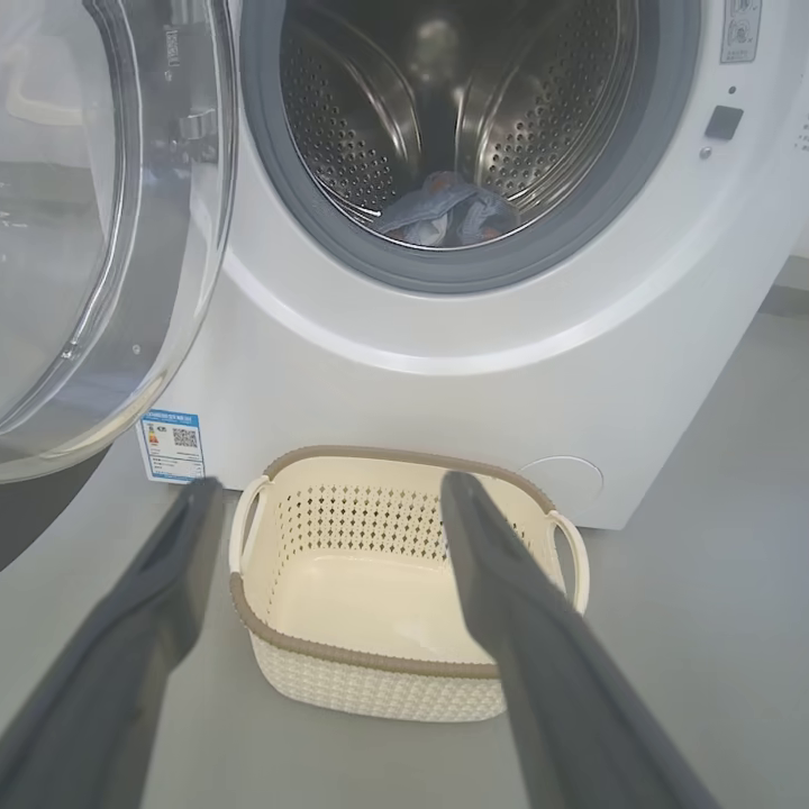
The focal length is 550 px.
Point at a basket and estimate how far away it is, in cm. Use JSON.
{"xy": [392, 594], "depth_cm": 56.8}
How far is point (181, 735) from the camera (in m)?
0.442
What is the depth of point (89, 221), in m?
0.294
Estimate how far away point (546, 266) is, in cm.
46.2
